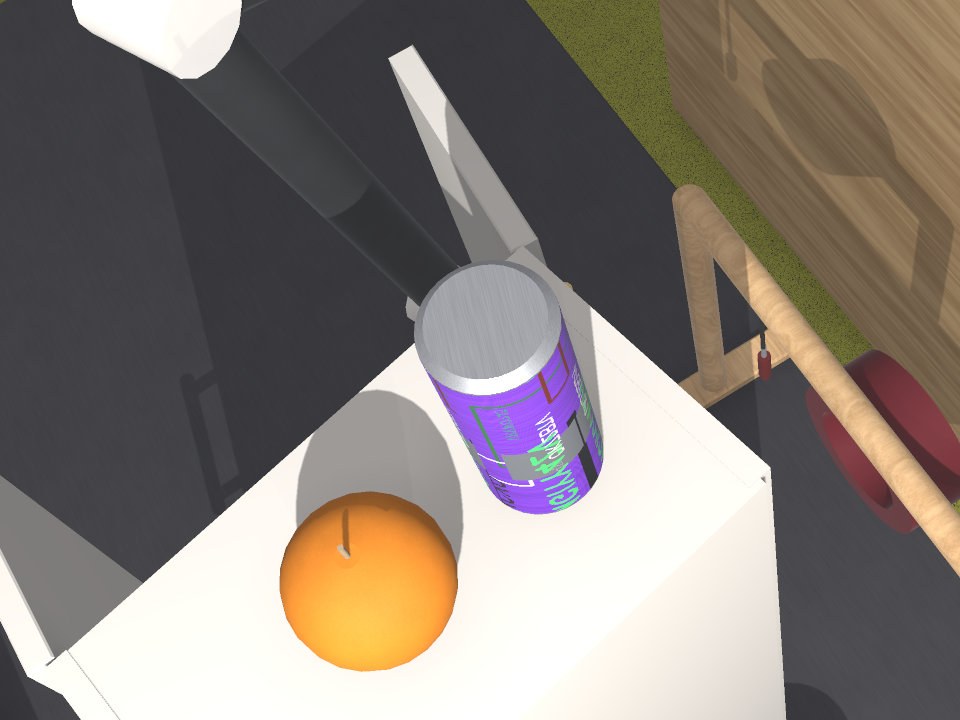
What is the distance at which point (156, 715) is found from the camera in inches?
25.45

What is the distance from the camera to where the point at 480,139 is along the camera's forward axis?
1476 mm

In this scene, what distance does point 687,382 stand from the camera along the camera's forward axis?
131.7 centimetres

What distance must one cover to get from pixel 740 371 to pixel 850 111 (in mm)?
676

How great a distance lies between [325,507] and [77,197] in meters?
1.012

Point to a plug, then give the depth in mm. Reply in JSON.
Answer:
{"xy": [764, 364], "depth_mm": 1104}

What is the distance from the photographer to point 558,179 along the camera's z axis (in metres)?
1.441

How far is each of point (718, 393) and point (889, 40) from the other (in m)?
0.561

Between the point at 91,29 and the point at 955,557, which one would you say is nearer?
the point at 91,29

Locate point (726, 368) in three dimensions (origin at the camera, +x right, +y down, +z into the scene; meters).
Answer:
(0.210, 0.007, 1.316)

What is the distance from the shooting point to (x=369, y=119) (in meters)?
1.511

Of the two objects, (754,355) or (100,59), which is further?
(100,59)

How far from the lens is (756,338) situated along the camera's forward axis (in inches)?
52.06

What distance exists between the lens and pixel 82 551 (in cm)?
84.6

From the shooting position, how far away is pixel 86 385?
144.5 centimetres

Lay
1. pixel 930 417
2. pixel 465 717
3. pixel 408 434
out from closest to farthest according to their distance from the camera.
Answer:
pixel 465 717 → pixel 408 434 → pixel 930 417

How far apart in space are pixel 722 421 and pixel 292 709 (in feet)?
2.414

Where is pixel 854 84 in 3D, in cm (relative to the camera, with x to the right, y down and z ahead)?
(43.9, -32.3, 181.1)
